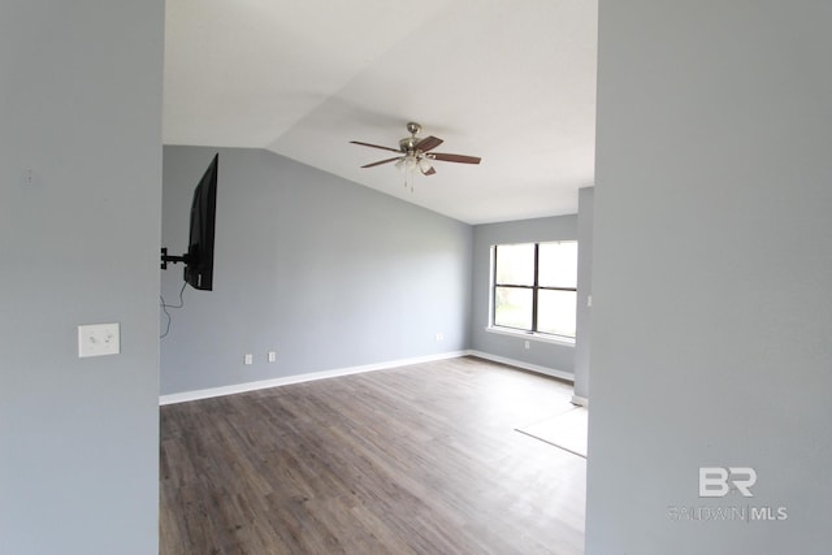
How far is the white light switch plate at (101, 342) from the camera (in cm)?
135.4
